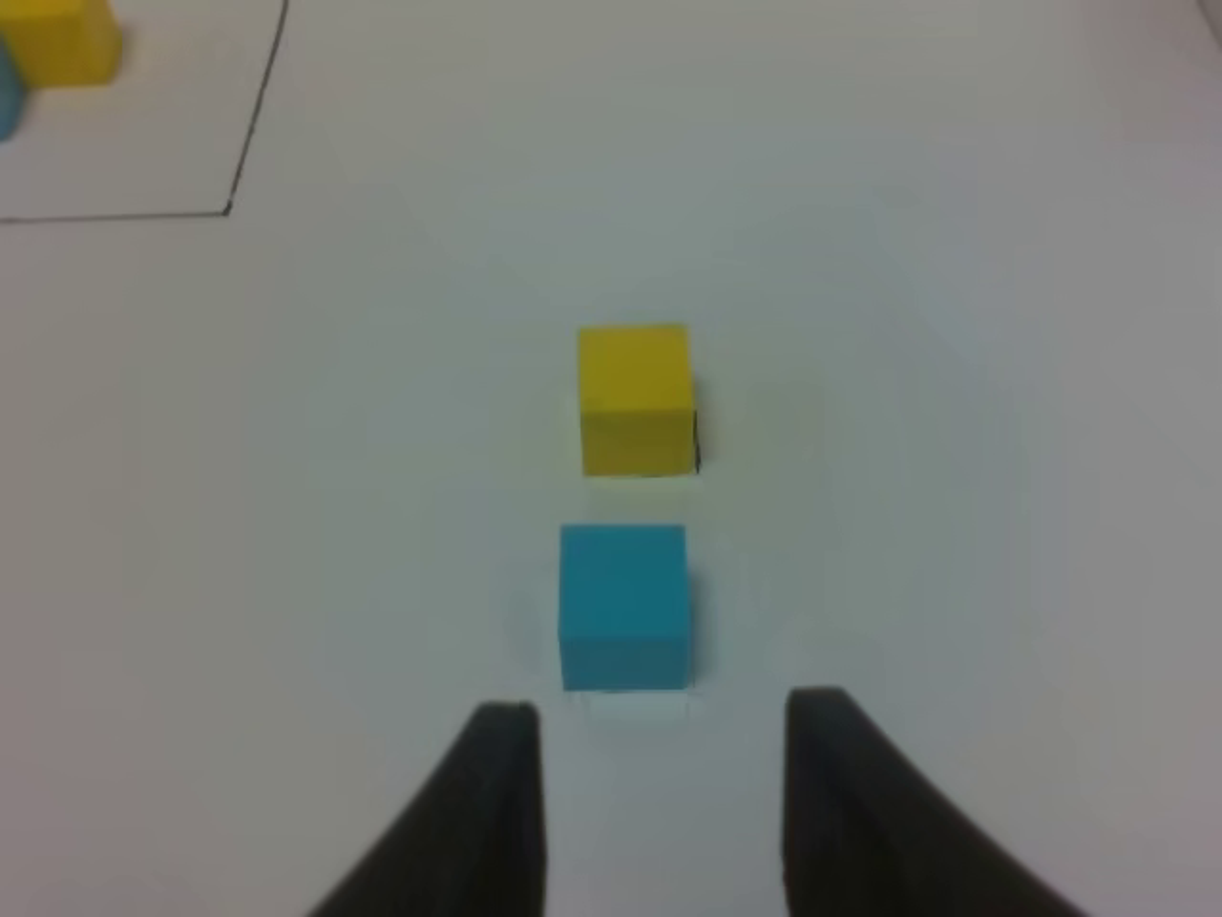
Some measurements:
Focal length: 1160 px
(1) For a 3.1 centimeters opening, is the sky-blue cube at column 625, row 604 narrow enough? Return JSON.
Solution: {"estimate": false}
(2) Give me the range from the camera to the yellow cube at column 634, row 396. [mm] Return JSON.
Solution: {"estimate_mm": 413}
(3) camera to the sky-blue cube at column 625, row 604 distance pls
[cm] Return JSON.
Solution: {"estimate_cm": 36.4}
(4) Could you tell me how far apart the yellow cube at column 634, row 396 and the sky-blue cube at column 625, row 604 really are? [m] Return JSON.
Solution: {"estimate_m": 0.084}
